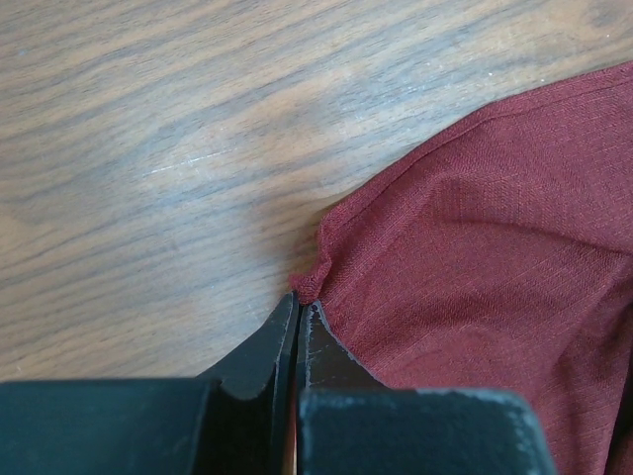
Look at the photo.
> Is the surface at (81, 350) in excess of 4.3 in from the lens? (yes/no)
yes
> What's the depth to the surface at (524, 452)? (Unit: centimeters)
3 cm
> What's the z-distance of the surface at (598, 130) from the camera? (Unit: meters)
0.18 m
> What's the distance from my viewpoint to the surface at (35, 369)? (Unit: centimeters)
20 cm
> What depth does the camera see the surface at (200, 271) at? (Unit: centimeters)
19 cm
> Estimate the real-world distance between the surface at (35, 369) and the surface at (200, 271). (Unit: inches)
4 in
